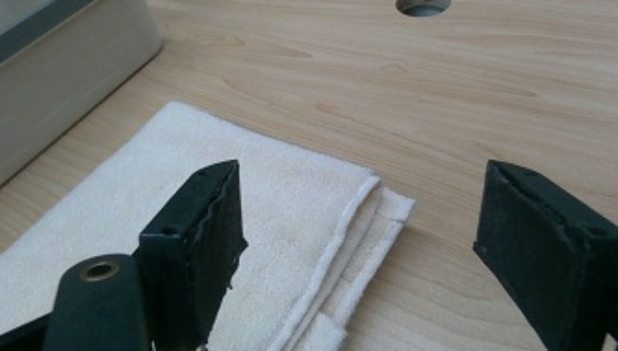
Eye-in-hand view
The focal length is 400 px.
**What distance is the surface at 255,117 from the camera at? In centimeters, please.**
30.1 centimetres.

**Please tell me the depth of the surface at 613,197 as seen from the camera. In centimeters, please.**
20.9 centimetres.

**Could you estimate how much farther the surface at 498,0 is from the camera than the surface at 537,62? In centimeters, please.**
5.5 centimetres.

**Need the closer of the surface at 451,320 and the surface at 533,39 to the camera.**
The surface at 451,320.

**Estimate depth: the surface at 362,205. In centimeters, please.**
19.6 centimetres.

